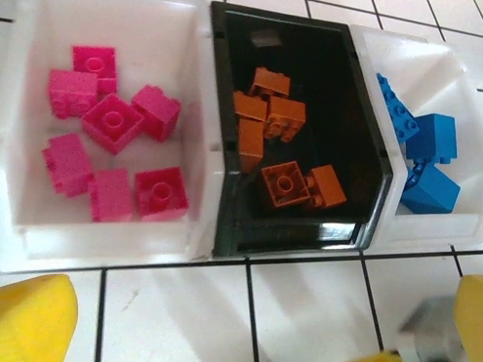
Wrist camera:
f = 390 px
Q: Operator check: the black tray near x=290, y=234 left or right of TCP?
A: Right.
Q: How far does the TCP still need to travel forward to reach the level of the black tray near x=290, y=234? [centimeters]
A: ~14.4 centimeters.
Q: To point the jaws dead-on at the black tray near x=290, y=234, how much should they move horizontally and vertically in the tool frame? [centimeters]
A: Right: 1.9 centimeters, down: 9.5 centimeters.
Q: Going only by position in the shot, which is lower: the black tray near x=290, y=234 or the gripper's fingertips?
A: The gripper's fingertips.
